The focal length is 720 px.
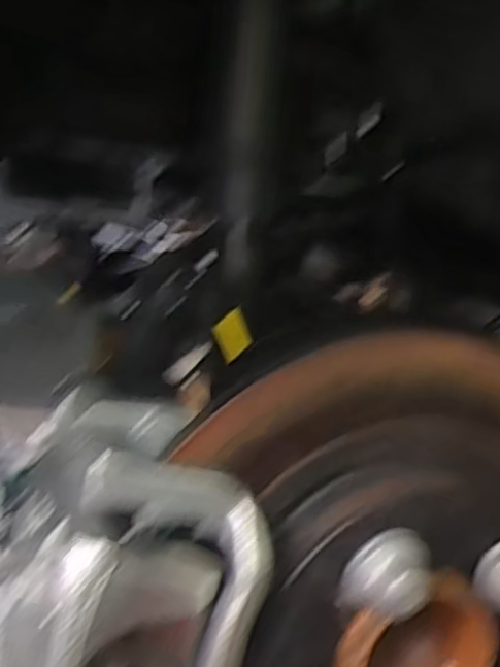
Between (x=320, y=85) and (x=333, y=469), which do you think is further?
(x=320, y=85)

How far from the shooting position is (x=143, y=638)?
0.890ft

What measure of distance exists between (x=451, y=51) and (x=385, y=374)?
351 mm

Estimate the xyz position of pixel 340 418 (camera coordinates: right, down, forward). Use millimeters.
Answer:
(38, 35, 297)

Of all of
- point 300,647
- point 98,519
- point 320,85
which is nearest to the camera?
point 98,519

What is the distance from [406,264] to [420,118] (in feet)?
0.403

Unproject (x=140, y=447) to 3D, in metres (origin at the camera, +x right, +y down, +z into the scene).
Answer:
(-0.042, 0.044, 0.288)

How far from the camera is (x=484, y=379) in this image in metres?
0.306

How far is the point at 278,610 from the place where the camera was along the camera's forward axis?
0.279m

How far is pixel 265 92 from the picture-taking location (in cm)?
44.6

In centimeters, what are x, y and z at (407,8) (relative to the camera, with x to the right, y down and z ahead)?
(11.8, -24.2, 51.7)

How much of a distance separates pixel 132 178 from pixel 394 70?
0.803 ft

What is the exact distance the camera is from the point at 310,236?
1.845 ft

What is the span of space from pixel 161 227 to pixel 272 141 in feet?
3.813

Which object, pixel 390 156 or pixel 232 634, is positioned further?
pixel 390 156

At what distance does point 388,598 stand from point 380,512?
0.040m

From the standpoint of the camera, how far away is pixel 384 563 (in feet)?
0.866

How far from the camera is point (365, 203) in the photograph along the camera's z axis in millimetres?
574

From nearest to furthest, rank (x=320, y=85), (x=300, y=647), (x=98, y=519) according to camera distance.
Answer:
(x=98, y=519)
(x=300, y=647)
(x=320, y=85)

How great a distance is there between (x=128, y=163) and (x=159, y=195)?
0.240 ft

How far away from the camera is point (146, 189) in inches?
26.22

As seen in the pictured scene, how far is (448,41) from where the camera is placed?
53.3 centimetres
